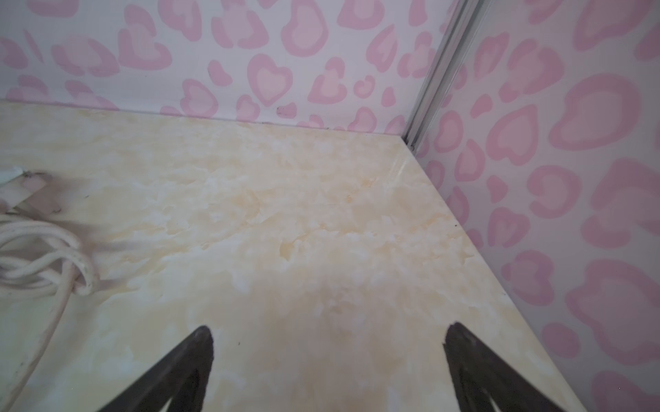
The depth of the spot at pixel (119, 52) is 330 millimetres.
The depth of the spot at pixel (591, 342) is 239 millimetres.
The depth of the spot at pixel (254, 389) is 162 millimetres.
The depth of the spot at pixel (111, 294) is 182 millimetres.
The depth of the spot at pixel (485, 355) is 73 millimetres.
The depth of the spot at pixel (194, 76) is 365 millimetres.
